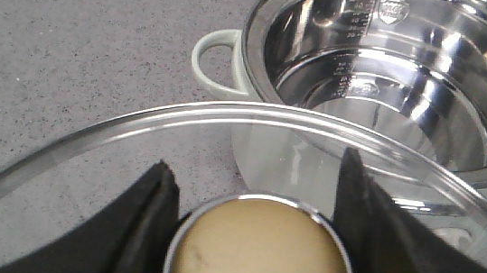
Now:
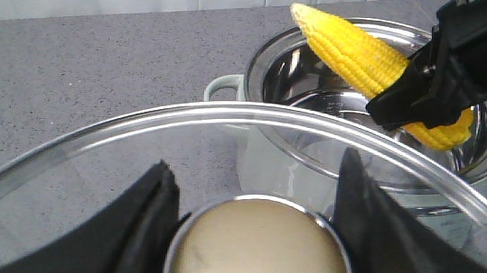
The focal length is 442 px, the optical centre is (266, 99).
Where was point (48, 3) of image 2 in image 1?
out of view
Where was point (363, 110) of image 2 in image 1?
[379, 73]
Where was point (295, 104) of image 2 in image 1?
[301, 66]
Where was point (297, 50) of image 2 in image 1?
[306, 2]
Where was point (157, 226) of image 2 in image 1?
on the gripper
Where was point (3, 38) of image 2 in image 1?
out of view
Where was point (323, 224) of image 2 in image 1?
moved
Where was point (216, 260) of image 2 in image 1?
moved
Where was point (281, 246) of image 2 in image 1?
moved
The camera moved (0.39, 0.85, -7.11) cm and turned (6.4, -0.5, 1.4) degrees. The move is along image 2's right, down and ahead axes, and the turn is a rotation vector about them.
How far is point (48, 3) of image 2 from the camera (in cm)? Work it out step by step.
Match in image 1: out of view, so can't triangulate
Depth by eye ≈ 69.6 cm
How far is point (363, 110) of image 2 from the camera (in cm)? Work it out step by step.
Match in image 1: (379, 73)
Lens distortion: small
Corrected for the turn = (379, 73) rotated by (-6.4, 0.5, -1.4) degrees = (383, 120)
Disparity in x = 383 - 363 = 20 px
Pixels from centre = 383 - 266 = 117 px
Depth = (focal length × move right - pixels from centre × move ahead) / disparity = (442 × 0.39 - 117 × (-7.11)) / 20 = (172.38 - (-831.87)) / 20 = 1004.25 / 20 = 50.2 cm
